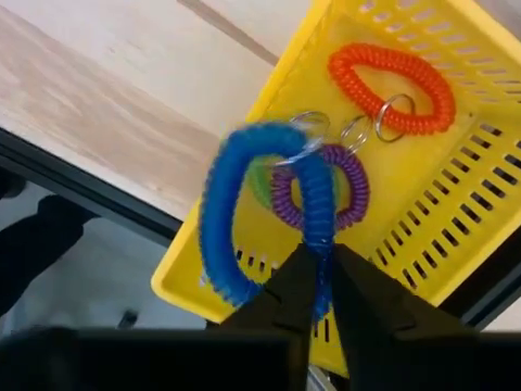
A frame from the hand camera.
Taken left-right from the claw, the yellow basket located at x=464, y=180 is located 0.071 metres right.
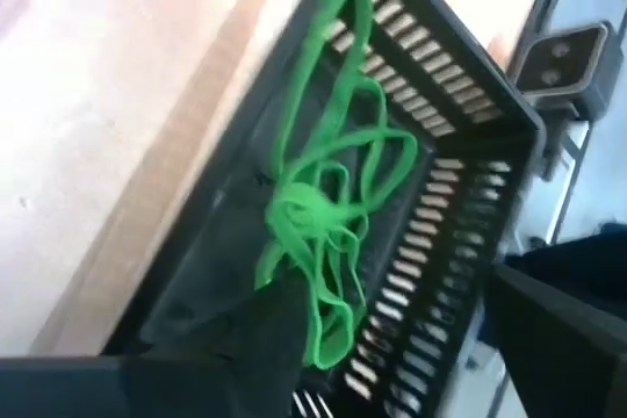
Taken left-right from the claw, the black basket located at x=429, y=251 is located 0.017 metres right.
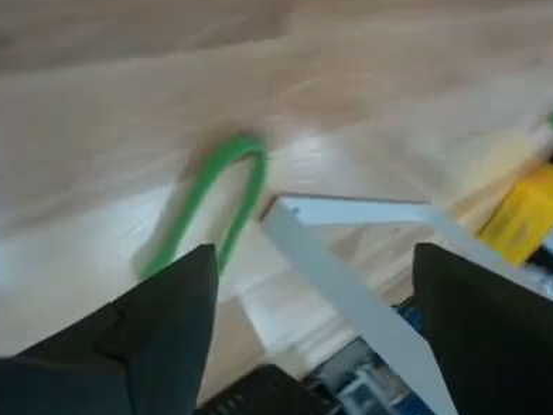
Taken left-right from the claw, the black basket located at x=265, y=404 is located 0.020 metres left.
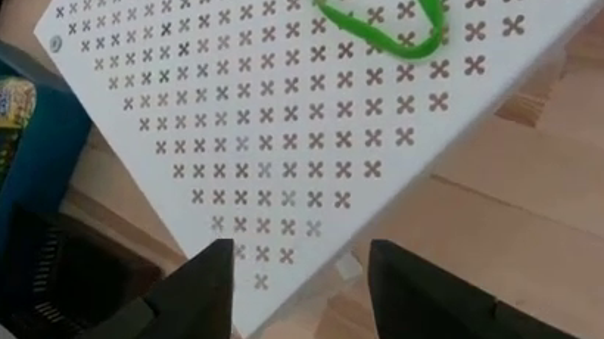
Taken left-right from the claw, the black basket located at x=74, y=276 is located 0.180 metres left.
